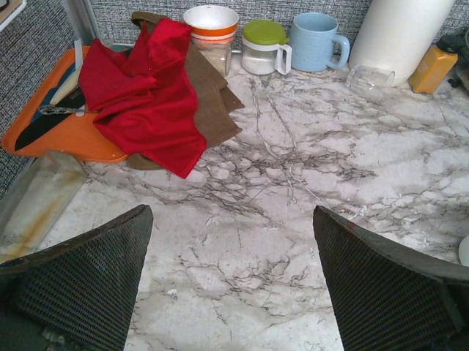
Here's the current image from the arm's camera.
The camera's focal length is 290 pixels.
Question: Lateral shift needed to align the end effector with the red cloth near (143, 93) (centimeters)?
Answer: left: 14.5 cm

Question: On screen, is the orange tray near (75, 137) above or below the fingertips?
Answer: above

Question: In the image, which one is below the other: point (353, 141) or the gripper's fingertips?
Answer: the gripper's fingertips

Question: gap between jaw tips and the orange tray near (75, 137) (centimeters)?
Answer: 43.3 cm

